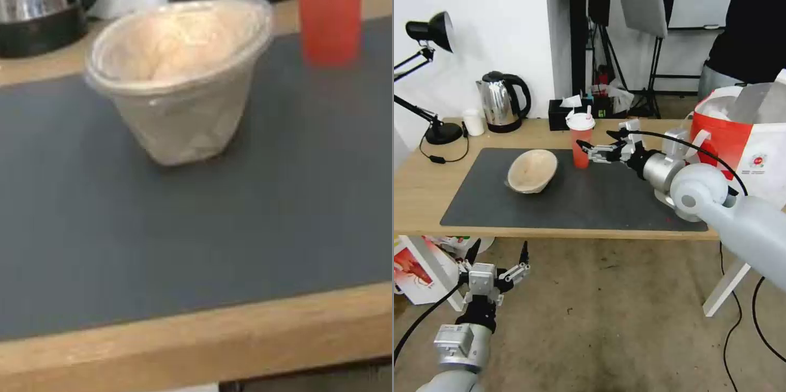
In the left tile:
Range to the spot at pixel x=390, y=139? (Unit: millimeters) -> Around 385 millimeters.
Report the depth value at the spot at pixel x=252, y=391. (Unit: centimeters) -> Its depth is about 141.6 centimeters.
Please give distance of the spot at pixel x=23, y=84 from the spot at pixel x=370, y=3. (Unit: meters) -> It comes to 0.462 meters.
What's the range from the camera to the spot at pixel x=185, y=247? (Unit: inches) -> I'd estimate 12.1 inches.
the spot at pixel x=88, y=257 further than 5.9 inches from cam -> Yes.
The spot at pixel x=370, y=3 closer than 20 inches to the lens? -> No.
